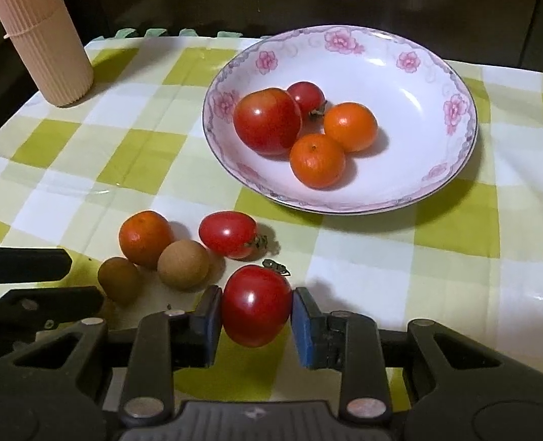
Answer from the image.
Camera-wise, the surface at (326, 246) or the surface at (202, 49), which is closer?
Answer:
The surface at (326, 246).
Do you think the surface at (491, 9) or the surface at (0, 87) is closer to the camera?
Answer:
The surface at (491, 9).
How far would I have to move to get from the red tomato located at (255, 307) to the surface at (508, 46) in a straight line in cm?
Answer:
30.2 cm.
